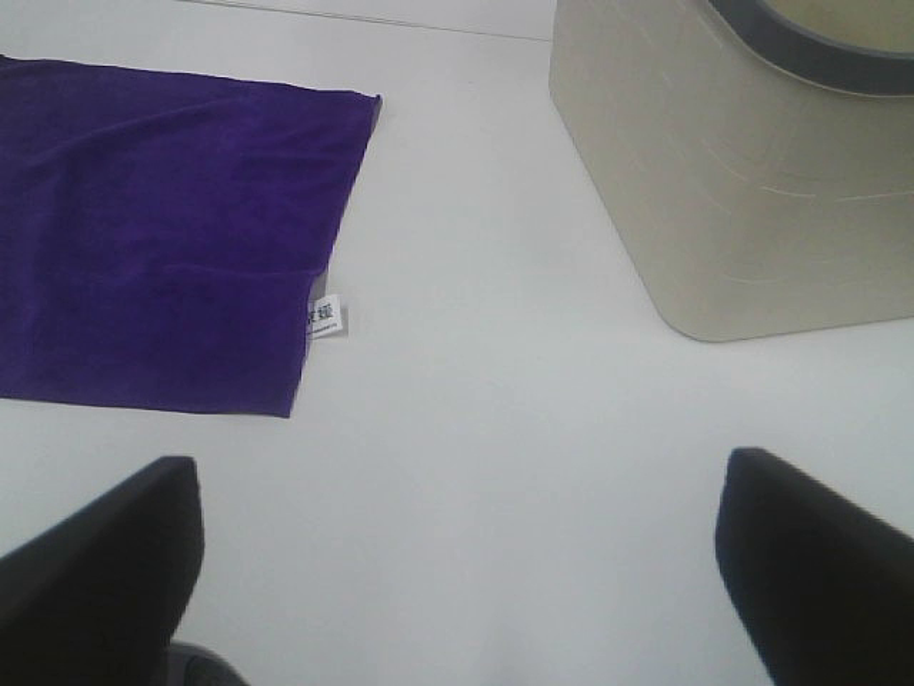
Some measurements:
[request] How far ahead of your fingertips is the towel at (173, 203), counting only the way the gripper faces? I need it in cm. Format: JSON
[reply] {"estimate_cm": 40.2}
[request] If the gripper were to line up with the towel at (173, 203), would it shift left or right? Format: JSON
[reply] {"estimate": "left"}
